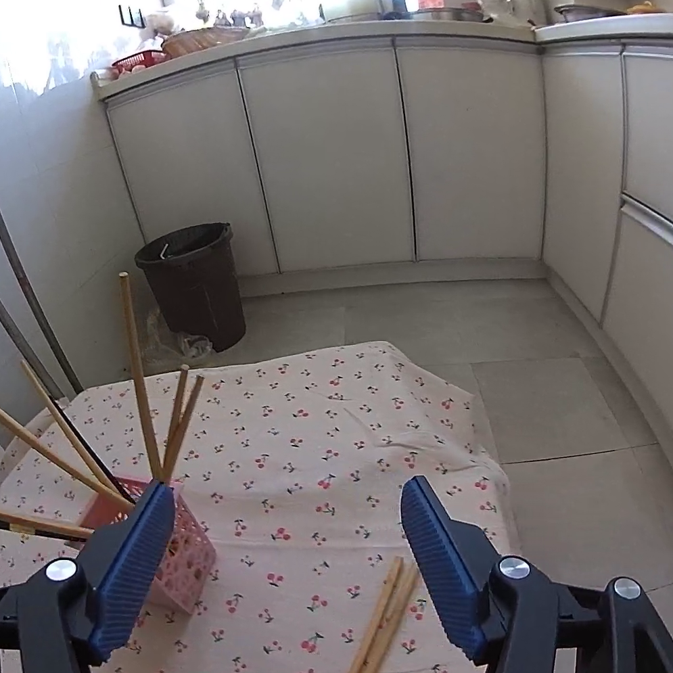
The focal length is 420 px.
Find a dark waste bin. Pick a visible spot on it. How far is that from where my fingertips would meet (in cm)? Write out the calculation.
Where the fingertips would meet: pixel (292, 496), depth: about 12.9 cm
Dark waste bin: pixel (189, 266), depth: about 92.3 cm
Forward = object depth - fingertip depth = 92.3 - 12.9 = 79.4 cm
Right of the fingertips: about -23.2 cm
Down from the fingertips: about -30.4 cm
Distance = sqrt(forward^2 + right^2 + down^2) = sqrt(79.4^2 + (-23.2)^2 + (-30.4)^2) = 88.1 cm
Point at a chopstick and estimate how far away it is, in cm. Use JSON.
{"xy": [147, 434], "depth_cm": 24.0}
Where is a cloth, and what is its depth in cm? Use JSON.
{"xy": [302, 449], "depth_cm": 42.6}
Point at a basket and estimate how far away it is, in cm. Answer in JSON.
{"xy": [144, 58], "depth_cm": 88.8}
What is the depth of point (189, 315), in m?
1.013
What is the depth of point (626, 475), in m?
0.561
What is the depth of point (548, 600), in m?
0.061
